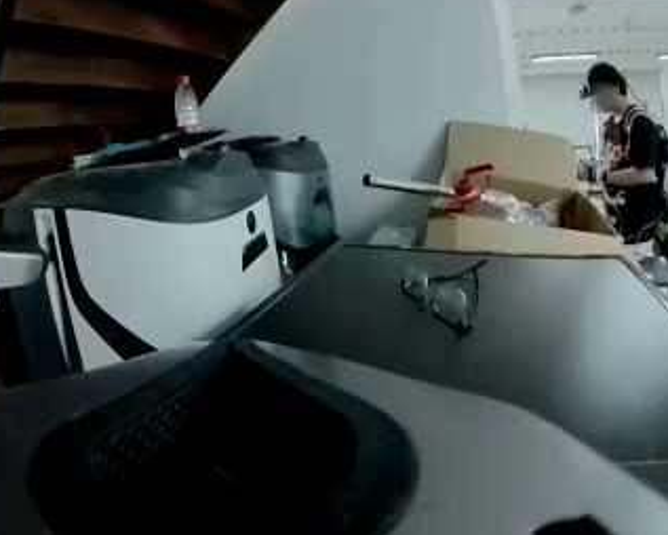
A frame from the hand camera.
In camera coordinates, the spot at pixel 194,133 has a depth of 22.6 inches.
In camera coordinates, the spot at pixel 72,74 has a depth of 32.7 inches.
In camera coordinates, the spot at pixel 321,245 has a depth of 54.2 inches.
In camera coordinates, the spot at pixel 230,182 has a depth of 24.1 inches.
In camera coordinates, the spot at pixel 24,144 has a depth of 38.3 inches.
In camera coordinates, the spot at pixel 304,220 has a depth of 48.6 inches.
From the viewpoint of this photo, the spot at pixel 388,196 is 63.8 inches away.
A straight line from the spot at pixel 72,74 to the spot at pixel 230,182 would be 40.5 inches long.
